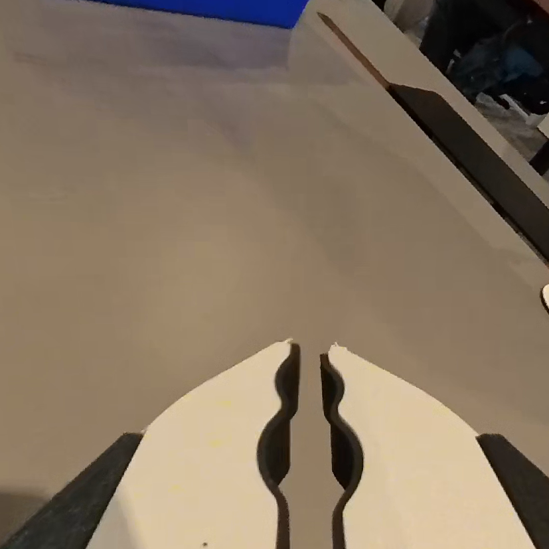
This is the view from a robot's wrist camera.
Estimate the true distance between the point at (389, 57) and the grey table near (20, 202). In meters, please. 0.526
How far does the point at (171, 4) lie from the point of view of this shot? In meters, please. 0.465
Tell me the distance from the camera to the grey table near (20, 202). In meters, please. 0.257
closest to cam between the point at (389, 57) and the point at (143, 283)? point at (143, 283)
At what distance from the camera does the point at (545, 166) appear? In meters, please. 2.027
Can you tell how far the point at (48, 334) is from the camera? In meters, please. 0.212
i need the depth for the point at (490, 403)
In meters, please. 0.300
